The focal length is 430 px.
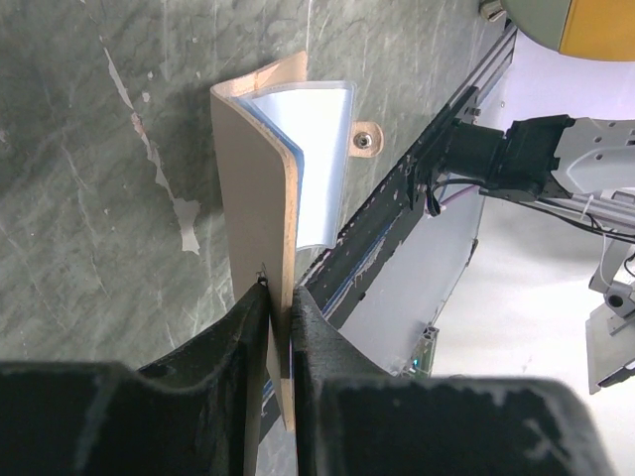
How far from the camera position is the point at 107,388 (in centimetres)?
3.3

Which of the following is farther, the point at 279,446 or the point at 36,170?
the point at 279,446

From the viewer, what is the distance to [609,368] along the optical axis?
725 mm

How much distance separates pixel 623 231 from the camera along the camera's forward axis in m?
0.797

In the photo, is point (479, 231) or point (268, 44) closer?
point (268, 44)

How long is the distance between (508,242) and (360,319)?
0.771m

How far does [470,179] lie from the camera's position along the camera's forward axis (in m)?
0.523

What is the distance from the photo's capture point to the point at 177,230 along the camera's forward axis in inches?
8.71

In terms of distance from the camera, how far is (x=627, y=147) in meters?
0.383

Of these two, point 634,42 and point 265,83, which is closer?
point 265,83

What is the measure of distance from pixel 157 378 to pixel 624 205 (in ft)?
3.038

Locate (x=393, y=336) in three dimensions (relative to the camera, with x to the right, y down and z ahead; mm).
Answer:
(118, 155, 677)

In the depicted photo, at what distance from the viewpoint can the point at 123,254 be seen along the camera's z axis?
19.7 cm

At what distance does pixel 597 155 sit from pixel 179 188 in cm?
38.1

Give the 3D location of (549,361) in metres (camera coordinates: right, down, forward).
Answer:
(0.637, 0.341, 1.201)

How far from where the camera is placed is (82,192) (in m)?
0.170

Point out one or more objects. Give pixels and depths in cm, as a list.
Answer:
- card holder (255, 198): 13.6 cm
- shiny metal snap (362, 140): 34.1 cm

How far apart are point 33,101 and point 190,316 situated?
0.147 m
